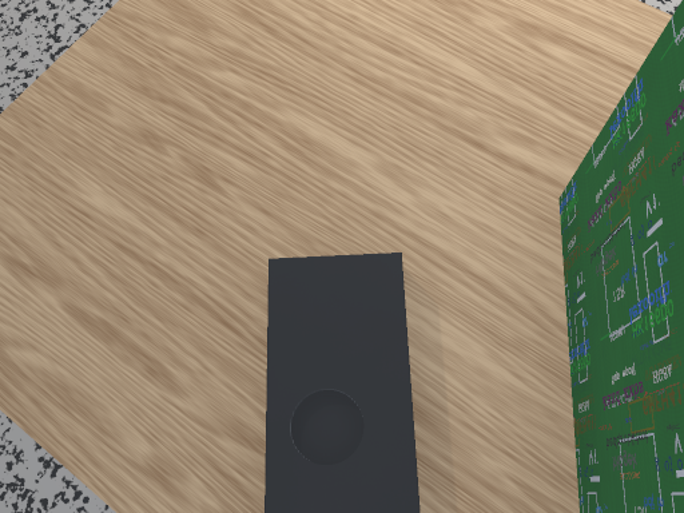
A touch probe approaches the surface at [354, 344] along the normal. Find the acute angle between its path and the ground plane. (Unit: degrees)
Approx. 90°.
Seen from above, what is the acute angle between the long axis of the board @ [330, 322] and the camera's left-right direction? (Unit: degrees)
Approx. 88°.
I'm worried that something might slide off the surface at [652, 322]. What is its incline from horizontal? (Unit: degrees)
Approx. 90°.
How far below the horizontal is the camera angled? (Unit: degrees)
Approx. 68°.
